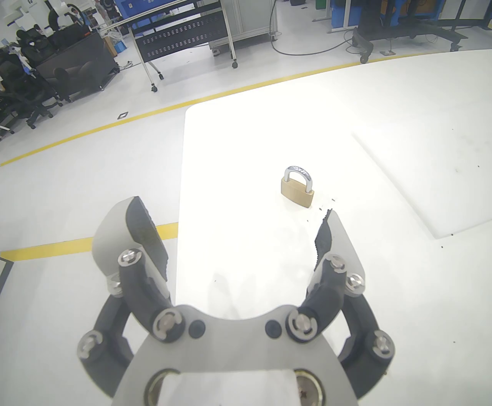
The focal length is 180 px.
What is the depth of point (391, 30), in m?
1.704
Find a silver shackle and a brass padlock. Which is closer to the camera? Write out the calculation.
Silver shackle: pixel (298, 169), depth ≈ 21.0 cm
Brass padlock: pixel (301, 193), depth ≈ 23.5 cm
Comparison: 21.0 < 23.5
Closer: silver shackle
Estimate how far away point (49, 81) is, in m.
2.532
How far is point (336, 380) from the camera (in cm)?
5.0
